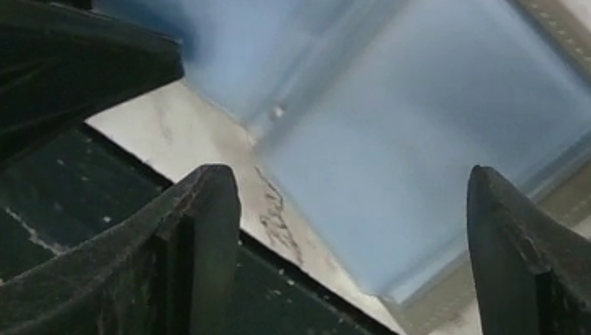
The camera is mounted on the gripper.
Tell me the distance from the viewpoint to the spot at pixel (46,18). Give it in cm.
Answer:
18.3
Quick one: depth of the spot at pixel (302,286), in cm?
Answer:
25.6
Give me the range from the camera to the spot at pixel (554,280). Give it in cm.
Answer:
8.4
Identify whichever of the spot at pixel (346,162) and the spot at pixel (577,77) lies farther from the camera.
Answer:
spot at pixel (346,162)
